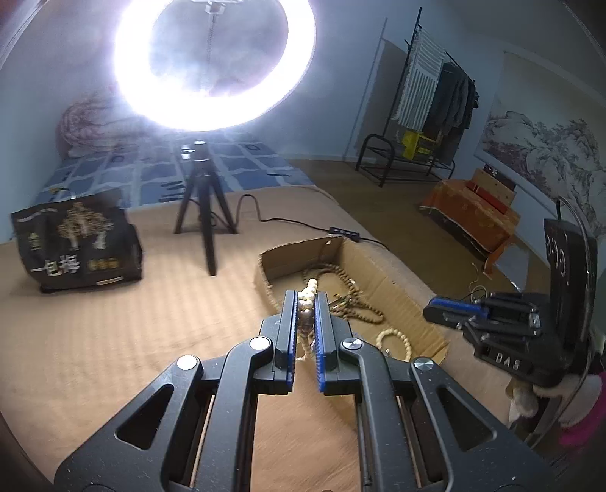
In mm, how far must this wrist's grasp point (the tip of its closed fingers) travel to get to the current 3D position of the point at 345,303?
228

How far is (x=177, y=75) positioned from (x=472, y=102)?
2.635 meters

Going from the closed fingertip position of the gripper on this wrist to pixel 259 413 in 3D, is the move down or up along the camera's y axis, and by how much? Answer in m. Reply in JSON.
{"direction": "down", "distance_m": 0.156}

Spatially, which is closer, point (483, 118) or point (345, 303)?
point (345, 303)

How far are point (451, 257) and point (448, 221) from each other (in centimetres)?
40.5

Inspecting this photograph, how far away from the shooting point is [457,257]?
1.198 meters

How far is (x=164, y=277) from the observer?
0.316m

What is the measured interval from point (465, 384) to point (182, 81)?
1.967ft

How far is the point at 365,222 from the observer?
51.25 inches

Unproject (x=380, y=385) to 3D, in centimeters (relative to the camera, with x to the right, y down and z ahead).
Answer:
(2.2, 4.1, 5.4)

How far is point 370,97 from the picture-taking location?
1.805 meters

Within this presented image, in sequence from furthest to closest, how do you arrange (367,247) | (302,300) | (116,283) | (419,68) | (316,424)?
1. (419,68)
2. (367,247)
3. (116,283)
4. (316,424)
5. (302,300)

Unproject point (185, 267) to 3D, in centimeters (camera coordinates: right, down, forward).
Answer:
(-19.3, 4.6, 34.4)

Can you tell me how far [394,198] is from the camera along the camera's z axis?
1.670 meters

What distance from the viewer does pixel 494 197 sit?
132.2cm

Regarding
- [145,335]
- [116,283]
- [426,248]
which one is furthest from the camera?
[426,248]

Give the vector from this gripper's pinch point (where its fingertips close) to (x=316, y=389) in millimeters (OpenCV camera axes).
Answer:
(16, 145, 107)

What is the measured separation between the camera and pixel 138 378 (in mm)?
184

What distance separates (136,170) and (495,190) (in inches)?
84.23

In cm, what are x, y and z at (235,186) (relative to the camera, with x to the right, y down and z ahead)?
(-18.9, -14.6, 61.4)

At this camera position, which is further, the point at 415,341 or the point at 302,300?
the point at 415,341

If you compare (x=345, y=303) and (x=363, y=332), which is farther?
(x=345, y=303)

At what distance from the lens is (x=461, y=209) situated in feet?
4.316

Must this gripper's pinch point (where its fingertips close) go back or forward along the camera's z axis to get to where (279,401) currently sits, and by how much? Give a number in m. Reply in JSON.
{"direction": "forward", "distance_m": 0.085}

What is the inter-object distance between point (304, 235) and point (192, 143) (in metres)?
0.287

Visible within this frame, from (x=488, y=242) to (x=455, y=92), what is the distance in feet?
4.605

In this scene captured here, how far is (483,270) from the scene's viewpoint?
3.777ft
